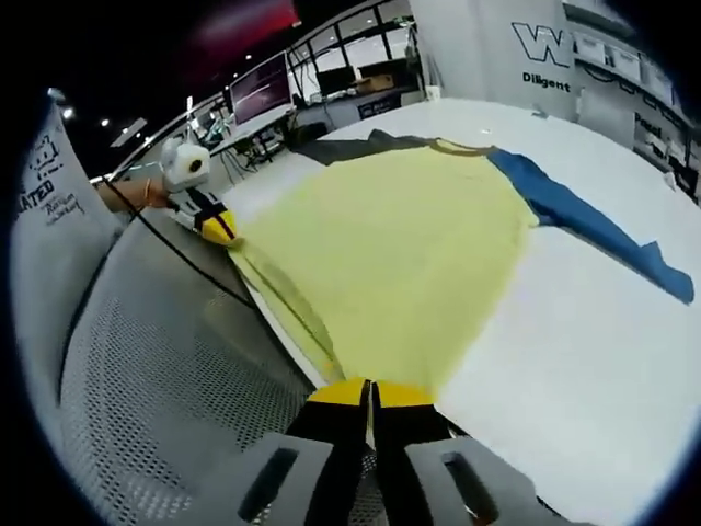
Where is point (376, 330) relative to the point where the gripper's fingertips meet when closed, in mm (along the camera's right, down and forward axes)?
(-2, -12, 45)

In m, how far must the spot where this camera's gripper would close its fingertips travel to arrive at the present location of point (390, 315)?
0.057

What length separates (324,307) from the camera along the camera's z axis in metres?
0.198

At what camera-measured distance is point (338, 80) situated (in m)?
2.203

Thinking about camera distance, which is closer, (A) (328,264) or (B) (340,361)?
(B) (340,361)

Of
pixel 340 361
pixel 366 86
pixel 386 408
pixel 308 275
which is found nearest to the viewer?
pixel 386 408

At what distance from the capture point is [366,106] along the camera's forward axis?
1867 millimetres

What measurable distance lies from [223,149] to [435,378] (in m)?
0.798

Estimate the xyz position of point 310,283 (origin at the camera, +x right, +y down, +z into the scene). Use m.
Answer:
(-0.052, 0.009, 0.221)

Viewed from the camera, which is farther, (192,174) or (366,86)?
(366,86)

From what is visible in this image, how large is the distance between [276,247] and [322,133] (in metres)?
2.642

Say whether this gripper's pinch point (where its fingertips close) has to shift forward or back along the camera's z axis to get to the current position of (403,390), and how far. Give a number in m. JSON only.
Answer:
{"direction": "back", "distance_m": 0.038}

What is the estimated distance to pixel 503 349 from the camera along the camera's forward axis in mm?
137

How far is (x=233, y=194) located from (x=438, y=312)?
0.572 metres

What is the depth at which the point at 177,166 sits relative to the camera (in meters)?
0.233

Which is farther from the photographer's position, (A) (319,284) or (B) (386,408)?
(A) (319,284)

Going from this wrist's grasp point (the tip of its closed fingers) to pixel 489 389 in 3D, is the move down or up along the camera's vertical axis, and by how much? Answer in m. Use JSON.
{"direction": "down", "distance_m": 0.021}

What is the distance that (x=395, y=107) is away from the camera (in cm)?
202.4

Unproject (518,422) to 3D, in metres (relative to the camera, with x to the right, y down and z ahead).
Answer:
(0.099, 0.095, 0.100)

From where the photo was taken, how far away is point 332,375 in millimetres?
156

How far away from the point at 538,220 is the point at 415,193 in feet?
0.522

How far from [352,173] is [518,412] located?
1.279 feet

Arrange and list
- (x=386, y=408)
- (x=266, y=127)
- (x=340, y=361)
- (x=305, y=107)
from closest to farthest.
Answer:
(x=386, y=408) → (x=340, y=361) → (x=266, y=127) → (x=305, y=107)

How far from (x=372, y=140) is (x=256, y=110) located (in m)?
0.600

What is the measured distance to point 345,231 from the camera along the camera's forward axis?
26.2cm

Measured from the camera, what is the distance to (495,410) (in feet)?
0.365

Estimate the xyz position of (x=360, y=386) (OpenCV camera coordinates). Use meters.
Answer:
(-0.001, 0.050, 0.094)
